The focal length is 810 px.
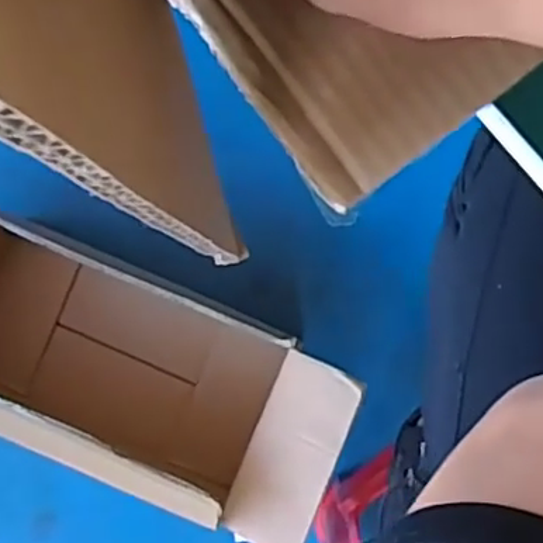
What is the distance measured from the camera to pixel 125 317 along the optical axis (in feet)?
3.420

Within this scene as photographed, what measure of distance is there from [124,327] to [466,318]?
0.605 meters

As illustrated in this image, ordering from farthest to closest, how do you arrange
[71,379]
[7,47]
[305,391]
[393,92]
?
1. [71,379]
2. [305,391]
3. [393,92]
4. [7,47]

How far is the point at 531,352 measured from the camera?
1.634ft

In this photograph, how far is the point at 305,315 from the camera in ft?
3.285

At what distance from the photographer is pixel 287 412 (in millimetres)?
848

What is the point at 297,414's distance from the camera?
84.2cm

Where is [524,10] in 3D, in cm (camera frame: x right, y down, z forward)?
(5.5, -5.7, 18.1)

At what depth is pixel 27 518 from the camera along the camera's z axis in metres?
1.027

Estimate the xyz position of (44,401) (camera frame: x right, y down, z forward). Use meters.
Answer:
(-0.290, 0.167, 1.030)

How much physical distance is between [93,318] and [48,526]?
271 mm

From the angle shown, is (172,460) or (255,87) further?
(172,460)

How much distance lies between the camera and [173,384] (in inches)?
41.21

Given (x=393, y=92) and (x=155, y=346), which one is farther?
(x=155, y=346)

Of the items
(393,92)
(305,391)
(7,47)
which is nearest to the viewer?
(7,47)

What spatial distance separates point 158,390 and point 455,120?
32.39 inches

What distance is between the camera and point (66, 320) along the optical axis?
1.031 m

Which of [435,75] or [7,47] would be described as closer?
[7,47]

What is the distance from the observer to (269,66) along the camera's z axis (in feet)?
0.959

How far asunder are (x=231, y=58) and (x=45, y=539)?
88.3 cm

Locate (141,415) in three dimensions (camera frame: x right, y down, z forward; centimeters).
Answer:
(-17.1, 19.0, 105.8)

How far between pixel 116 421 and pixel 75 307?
6.27 inches

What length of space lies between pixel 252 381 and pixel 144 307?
169 mm
